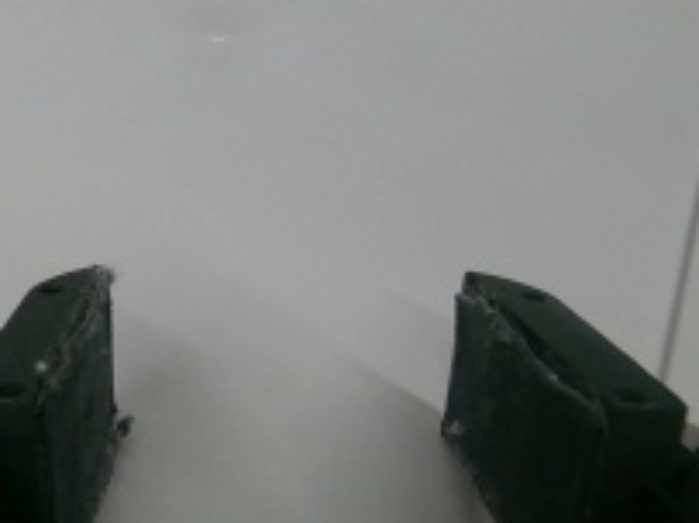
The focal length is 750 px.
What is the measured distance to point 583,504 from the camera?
7.4cm

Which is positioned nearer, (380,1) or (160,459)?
(160,459)

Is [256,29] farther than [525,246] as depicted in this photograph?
Yes

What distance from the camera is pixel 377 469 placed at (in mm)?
108

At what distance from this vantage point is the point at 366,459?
0.359ft

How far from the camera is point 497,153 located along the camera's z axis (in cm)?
16.9

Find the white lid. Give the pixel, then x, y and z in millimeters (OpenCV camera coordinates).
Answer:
[184,153], at (-35, -23, 154)

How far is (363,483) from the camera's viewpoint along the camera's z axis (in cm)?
10.6

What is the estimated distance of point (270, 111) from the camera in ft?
0.552

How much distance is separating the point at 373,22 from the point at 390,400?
0.120 meters

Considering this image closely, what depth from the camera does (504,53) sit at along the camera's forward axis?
0.199m

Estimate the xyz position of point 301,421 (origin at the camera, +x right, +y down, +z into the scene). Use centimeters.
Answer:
(-0.7, 2.4, 11.2)

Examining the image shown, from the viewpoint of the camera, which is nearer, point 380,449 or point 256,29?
point 380,449

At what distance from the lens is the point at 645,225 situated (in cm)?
15.7

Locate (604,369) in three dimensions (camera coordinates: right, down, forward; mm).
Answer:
(24, 11, 78)

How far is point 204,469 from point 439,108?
4.19 inches

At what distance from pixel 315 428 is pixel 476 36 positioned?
5.10 inches

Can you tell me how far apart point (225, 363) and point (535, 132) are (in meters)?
0.095
